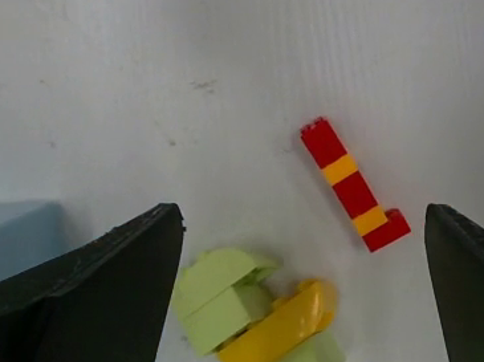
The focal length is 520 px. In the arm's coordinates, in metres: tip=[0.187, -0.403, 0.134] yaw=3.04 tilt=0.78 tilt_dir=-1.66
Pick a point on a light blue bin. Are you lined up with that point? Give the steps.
Light blue bin: pixel (1, 240)
Spot straight below the gripper: (310, 164)
Offset right in the image: about -0.133 m
Offset up in the image: about -0.026 m
Image right, in the arm's axes = (cos(yaw), sin(yaw)) = (cos(3.04), sin(3.04)) = (-0.995, 0.101)
Image up, in the arm's axes = (-sin(yaw), cos(yaw)) = (-0.101, -0.995)
Move = offset right * image right + offset up * image up = -0.133 * (-0.995, 0.101) + (-0.026) * (-0.101, -0.995) = (0.135, 0.012) m
Goal = tip + move = (0.187, -0.403) + (0.135, 0.012) = (0.322, -0.391) m
Distance to move = sqrt(0.135^2 + 0.012^2) = 0.136 m
Lined up (within 0.02 m)? 0.136 >= 0.02, so no
